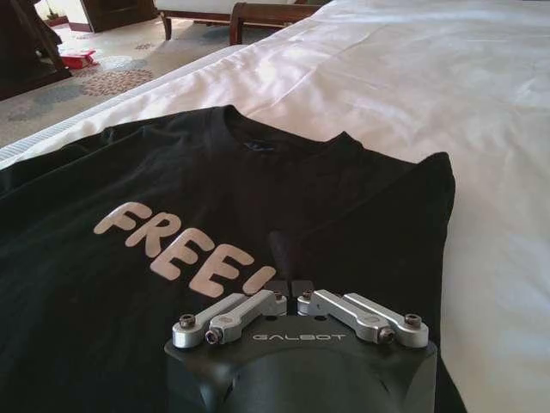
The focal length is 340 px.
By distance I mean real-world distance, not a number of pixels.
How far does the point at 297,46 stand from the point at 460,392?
0.730 meters

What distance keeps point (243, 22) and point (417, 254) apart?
153.9 centimetres

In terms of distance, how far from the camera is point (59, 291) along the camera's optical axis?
26.5 centimetres

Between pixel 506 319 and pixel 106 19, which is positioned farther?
pixel 106 19

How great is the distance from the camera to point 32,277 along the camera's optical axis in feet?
0.903

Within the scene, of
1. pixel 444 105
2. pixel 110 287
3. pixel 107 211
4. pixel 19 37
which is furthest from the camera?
pixel 19 37

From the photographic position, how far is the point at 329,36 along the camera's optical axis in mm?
777

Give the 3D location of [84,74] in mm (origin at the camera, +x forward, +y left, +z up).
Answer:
(2801, 1566, 1133)

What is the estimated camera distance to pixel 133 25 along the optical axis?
13.705ft

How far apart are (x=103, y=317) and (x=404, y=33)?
0.808 metres

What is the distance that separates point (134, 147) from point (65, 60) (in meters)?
3.155

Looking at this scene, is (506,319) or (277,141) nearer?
(506,319)

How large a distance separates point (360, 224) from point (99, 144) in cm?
34.6

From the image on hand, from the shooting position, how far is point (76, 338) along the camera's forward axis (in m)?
0.237

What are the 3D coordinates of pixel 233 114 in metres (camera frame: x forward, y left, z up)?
(0.461, 0.052, 0.131)

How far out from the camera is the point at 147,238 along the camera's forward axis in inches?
12.19

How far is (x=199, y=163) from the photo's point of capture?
388mm

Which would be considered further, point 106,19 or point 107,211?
point 106,19

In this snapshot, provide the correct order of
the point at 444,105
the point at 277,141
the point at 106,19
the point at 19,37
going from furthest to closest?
1. the point at 106,19
2. the point at 19,37
3. the point at 444,105
4. the point at 277,141

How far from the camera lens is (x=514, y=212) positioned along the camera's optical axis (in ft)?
1.023

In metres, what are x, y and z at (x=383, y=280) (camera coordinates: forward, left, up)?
(0.257, -0.086, -0.054)

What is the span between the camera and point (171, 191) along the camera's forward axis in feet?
1.164

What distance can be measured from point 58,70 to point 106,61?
468 millimetres
